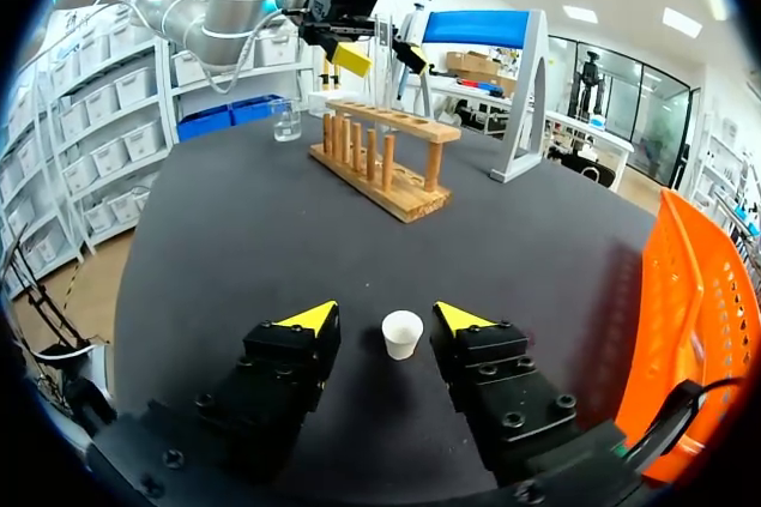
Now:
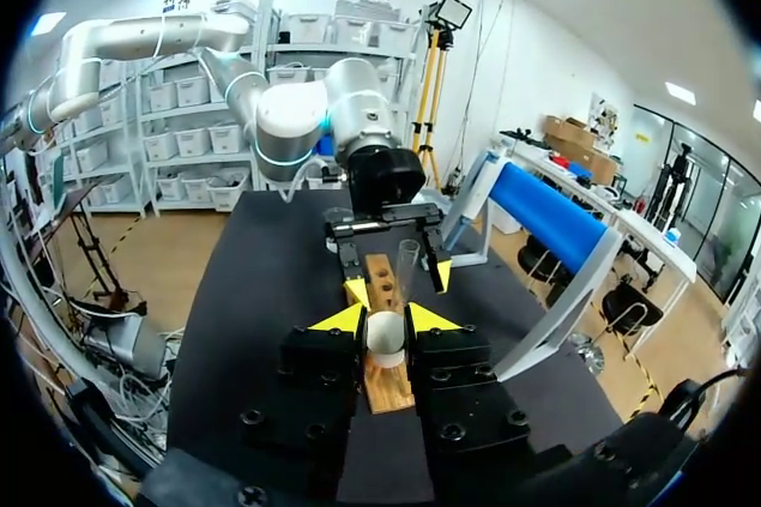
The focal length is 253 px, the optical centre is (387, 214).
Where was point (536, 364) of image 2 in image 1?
[530, 169]
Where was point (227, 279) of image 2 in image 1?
[175, 189]
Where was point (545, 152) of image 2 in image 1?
[453, 80]
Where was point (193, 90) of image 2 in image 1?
[102, 101]
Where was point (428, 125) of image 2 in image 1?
[334, 77]
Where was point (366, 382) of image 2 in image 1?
[377, 192]
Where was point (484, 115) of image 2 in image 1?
hidden
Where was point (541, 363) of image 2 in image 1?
[534, 168]
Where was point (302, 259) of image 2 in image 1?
[254, 151]
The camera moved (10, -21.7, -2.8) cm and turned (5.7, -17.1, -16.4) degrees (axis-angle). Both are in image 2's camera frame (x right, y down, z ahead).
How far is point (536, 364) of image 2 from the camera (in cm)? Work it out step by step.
Match in image 1: (530, 169)
Lens distortion: too large to triangulate
Depth: about 32.4 cm
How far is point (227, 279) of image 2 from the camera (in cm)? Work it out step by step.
Match in image 1: (175, 189)
Lens distortion: too large to triangulate
Depth: about 41.7 cm
